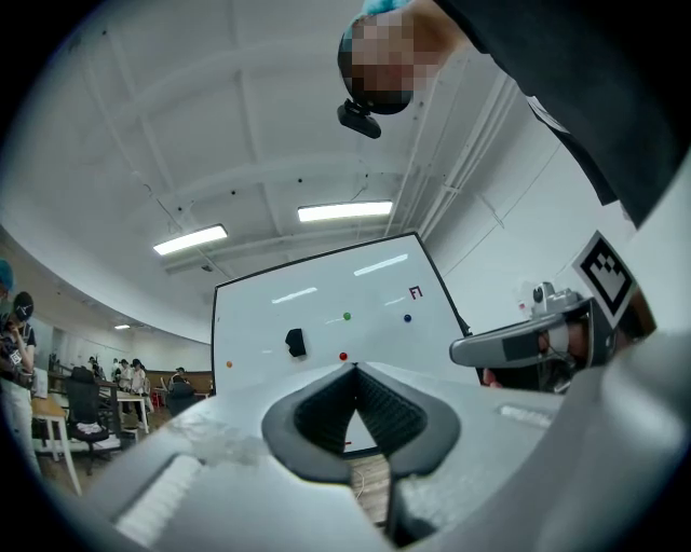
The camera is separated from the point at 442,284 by 0.70 metres.
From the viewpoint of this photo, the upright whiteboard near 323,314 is 0.69 metres away.
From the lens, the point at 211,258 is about 2.86 metres away.
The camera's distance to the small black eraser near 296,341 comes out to 0.61 metres.
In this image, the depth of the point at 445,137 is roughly 1.70 metres.
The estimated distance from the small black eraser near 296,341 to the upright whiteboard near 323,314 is 0.16 metres.
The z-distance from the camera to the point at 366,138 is 1.85 metres.
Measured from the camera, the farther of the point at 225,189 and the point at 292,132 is the point at 225,189.
